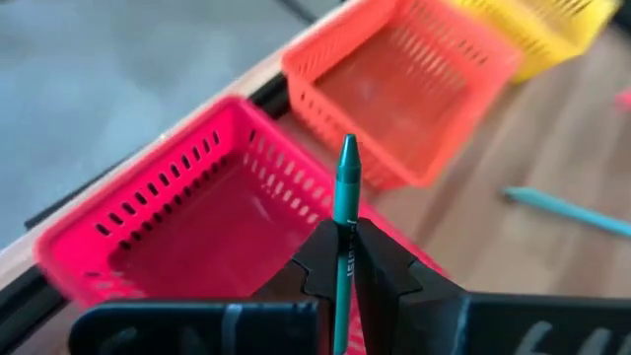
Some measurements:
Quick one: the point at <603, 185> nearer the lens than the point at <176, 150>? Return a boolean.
false

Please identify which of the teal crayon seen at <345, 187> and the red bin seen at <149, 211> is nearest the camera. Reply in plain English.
Pretty sure it's the teal crayon.

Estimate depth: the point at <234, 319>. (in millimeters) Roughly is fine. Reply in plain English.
Its depth is about 34 mm.

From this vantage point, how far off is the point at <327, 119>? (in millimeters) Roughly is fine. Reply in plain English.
Looks like 194 mm.

